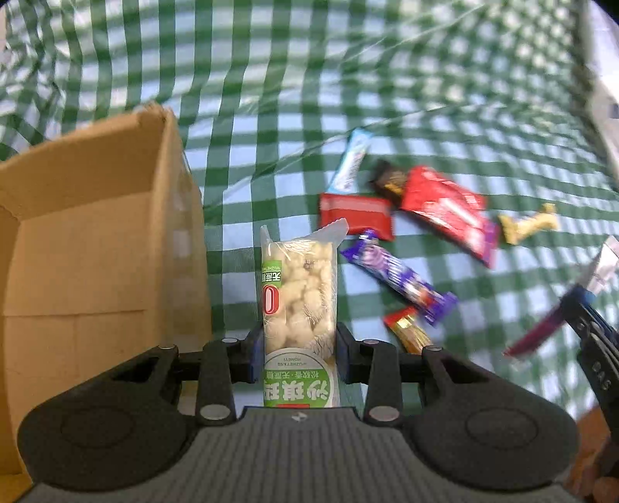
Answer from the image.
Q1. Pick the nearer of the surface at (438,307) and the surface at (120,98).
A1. Going with the surface at (438,307).

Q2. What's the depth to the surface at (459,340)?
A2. It's roughly 10.1 in from the lens.

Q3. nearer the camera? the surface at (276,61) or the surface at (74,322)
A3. The surface at (74,322), by the look of it.

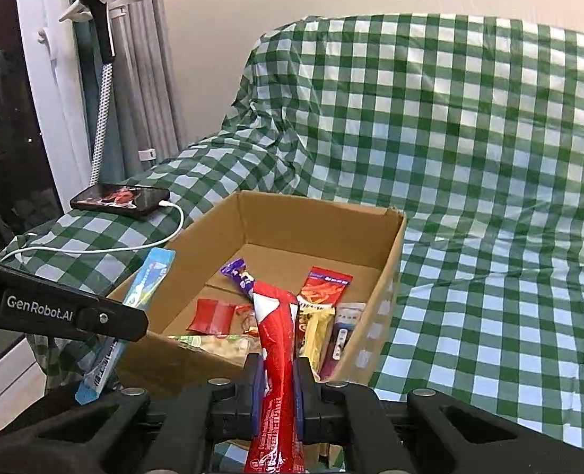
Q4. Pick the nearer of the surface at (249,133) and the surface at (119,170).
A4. Going with the surface at (249,133).

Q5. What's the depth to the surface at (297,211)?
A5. It's roughly 25.0 in from the lens.

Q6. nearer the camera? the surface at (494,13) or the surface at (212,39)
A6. The surface at (494,13), by the look of it.

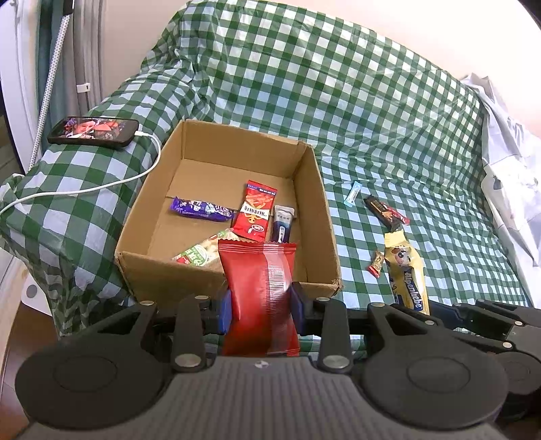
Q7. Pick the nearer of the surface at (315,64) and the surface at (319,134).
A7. Going with the surface at (315,64).

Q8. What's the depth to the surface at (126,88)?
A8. It's roughly 18.1 in from the lens.

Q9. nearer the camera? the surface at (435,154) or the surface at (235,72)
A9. The surface at (235,72), by the look of it.

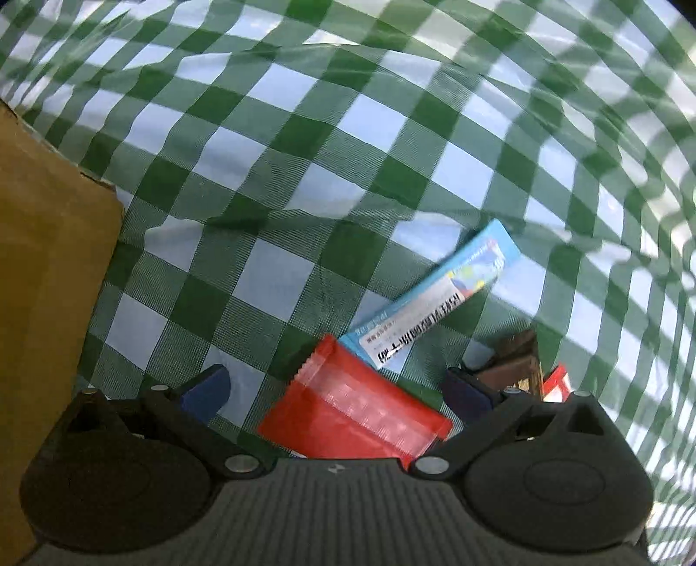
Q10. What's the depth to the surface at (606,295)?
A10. It's roughly 6.4 in from the lens.

